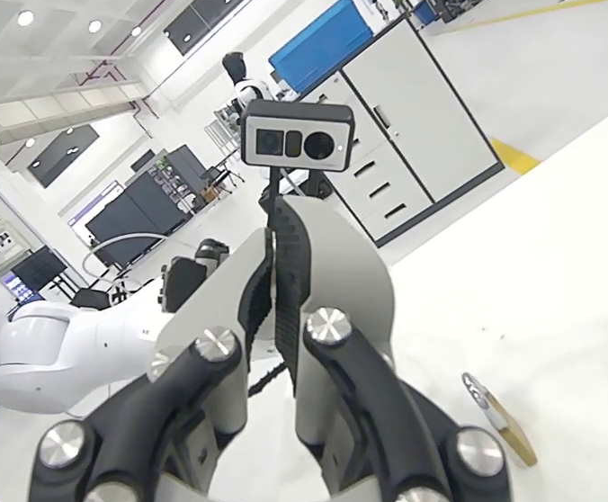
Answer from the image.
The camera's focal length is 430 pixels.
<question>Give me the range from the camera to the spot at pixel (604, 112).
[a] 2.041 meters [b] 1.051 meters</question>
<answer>[a] 2.041 meters</answer>
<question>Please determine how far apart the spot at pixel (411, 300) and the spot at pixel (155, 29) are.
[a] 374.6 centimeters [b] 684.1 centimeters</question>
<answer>[b] 684.1 centimeters</answer>
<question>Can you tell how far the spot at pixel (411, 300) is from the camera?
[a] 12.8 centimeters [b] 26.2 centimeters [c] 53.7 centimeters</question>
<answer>[c] 53.7 centimeters</answer>
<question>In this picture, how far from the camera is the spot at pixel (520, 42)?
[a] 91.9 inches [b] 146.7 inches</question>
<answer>[b] 146.7 inches</answer>
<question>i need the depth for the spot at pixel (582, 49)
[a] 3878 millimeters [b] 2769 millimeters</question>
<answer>[b] 2769 millimeters</answer>
